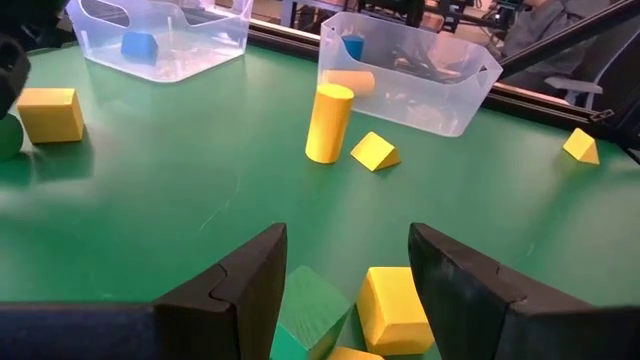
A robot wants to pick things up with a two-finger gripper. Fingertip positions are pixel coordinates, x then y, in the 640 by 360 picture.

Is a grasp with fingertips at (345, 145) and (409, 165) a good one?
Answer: No

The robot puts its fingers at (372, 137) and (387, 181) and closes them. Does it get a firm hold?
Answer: Yes

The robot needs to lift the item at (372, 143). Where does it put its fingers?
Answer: [[360, 136], [406, 174]]

